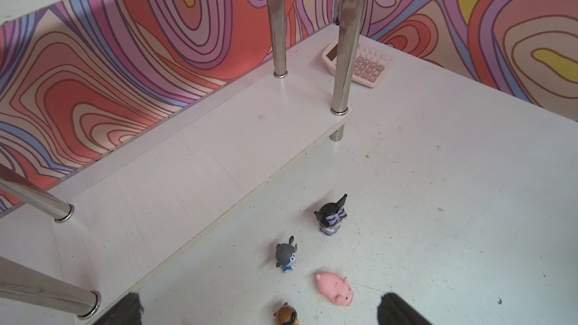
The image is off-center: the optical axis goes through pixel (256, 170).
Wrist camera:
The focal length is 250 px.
Prompt: To reach the pig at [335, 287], what x, y, z offset in millimeters should be added to the fingertip position? Axes are the camera's: x right, y down, z forward.
Response: (97, 91, 221)

